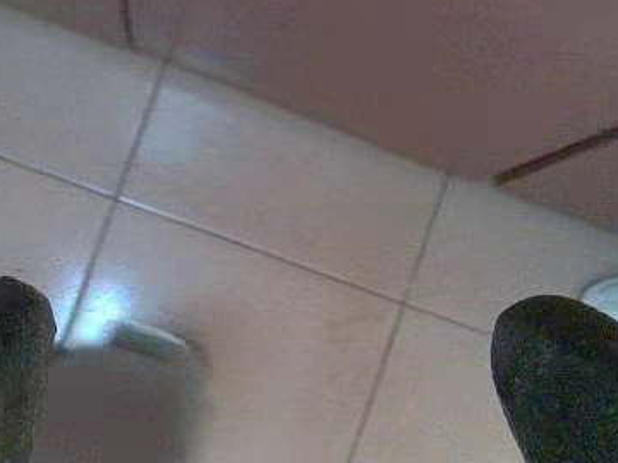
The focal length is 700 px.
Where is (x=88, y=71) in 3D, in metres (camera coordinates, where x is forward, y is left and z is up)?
(0.638, 0.209, 0.152)

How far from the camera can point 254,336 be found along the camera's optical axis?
660 millimetres

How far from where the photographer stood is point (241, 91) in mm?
667

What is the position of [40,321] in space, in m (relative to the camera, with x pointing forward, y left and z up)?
(0.089, 0.036, -0.012)

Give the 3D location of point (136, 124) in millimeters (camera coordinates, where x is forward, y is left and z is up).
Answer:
(644, 164, 102)

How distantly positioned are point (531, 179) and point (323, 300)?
8.48 inches

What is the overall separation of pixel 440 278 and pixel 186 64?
321 mm

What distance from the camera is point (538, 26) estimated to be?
1.326 feet

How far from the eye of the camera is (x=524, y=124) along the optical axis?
1.757ft

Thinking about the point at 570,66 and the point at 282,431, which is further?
the point at 282,431

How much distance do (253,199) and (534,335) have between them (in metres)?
0.574

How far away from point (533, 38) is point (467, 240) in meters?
0.316

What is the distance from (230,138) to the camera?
662mm

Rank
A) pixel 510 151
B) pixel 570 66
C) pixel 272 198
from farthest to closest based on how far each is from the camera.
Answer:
pixel 272 198 > pixel 510 151 > pixel 570 66

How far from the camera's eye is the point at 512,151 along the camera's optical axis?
1.960 ft

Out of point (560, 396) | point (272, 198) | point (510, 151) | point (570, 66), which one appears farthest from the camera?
point (272, 198)

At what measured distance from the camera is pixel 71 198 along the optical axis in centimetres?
62.7

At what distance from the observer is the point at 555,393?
0.088 metres

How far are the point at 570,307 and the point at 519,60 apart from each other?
0.381 m

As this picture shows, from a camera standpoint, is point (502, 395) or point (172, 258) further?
point (172, 258)

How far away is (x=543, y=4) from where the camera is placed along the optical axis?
38.3cm

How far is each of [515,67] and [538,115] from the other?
6.8cm

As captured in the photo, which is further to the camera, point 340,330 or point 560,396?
point 340,330
